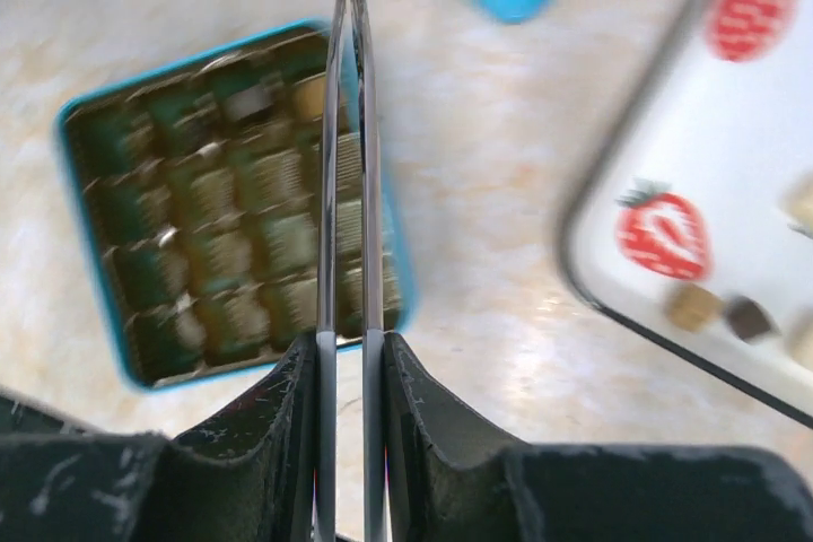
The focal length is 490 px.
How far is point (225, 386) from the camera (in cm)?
34.6
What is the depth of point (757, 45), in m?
0.28
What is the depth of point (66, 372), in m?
0.37
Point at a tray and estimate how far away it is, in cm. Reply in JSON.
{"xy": [731, 129], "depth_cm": 29.0}
